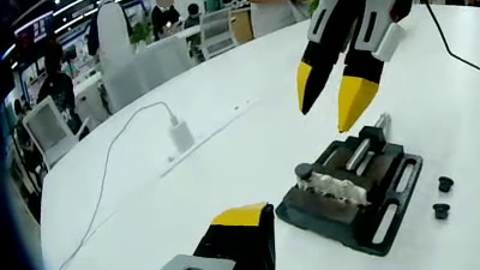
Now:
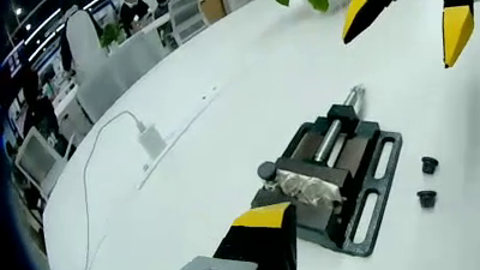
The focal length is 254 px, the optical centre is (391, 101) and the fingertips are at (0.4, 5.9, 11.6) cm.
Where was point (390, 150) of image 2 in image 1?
[411, 170]
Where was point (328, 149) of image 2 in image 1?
[357, 161]
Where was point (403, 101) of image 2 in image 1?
[425, 129]
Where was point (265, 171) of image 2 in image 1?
[302, 170]
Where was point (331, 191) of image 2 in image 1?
[359, 194]
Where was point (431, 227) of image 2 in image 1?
[445, 236]
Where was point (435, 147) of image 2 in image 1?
[451, 169]
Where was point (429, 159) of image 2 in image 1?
[445, 178]
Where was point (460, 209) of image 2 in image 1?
[473, 221]
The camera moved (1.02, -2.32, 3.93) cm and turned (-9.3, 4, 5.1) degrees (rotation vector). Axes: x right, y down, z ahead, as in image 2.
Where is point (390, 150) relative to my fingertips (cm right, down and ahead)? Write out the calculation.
In image 1: (411, 170)
Lens distortion: small
Without the rotation = (411, 170) rotated by (9.3, -4, -5.1) degrees = (397, 126)
Disparity in y = 126 − 150 = -24 px
Pixels from centre = 126 − 101 = 25 px
Depth = (focal length × move down − pixels from centre × move ahead) / disparity = (254 × (-2.32) − 25 × 3.93) / (-24) = (-589.28 − 98.25) / (-24) = -687.53 / (-24) = 28.6 cm
Right of the camera = (x − centre x) × depth / focal length = (390 − 391) × 28.6 / 254 = -0.1 cm
Down from the camera = (y − centre y) × depth / focal length = (150 − 101) × 28.6 / 254 = 5.5 cm
Offset = (right, down, depth) − fingertips = (-0.1, 5.5, 28.6) − (0.4, 5.9, 11.6) = (-0.5, -0.4, 17.0) cm
If I closed now, would that point be between the fingertips? no
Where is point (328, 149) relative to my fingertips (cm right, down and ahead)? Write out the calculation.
In image 1: (357, 161)
Lens distortion: small
Without the rotation = (357, 161) rotated by (9.3, -4, -5.1) degrees = (343, 123)
Disparity in y = 123 − 149 = -26 px
Pixels from centre = 123 − 101 = 22 px
Depth = (focal length × move down − pixels from centre × move ahead) / disparity = (254 × (-2.32) − 22 × 3.93) / (-26) = (-589.28 − 86.46) / (-26) = -675.74 / (-26) = 26.0 cm
Right of the camera ≈ -6.8 cm
Down from the camera ≈ 5.1 cm
Offset = (right, down, depth) − fingertips = (-6.8, 5.1, 26.0) − (0.4, 5.9, 11.6) = (-7.2, -0.8, 14.4) cm
If I closed now, would that point be between the fingertips? no
